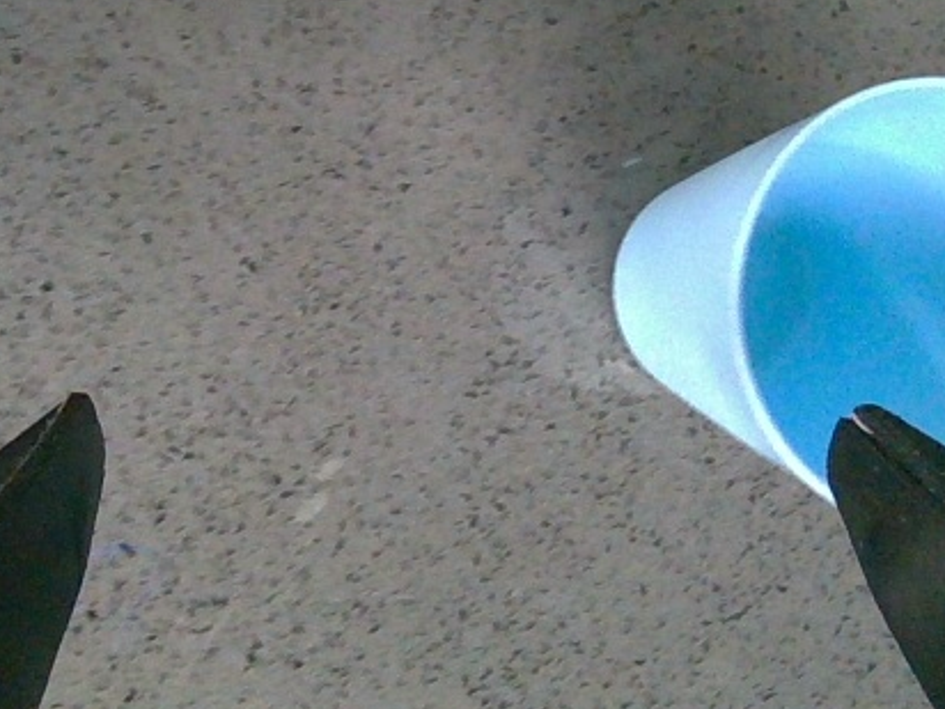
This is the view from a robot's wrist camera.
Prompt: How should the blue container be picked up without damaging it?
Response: Grip it gently so the thin wall doesn't get squashed.

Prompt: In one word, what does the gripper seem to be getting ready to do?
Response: Grasping

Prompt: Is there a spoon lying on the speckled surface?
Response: No, there isn't one.

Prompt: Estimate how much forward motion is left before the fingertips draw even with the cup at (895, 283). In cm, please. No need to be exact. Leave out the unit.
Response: 10

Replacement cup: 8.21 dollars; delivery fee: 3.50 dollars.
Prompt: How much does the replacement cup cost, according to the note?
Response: 8.21 dollars

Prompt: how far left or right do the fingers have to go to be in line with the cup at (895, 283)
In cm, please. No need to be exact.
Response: right: 11

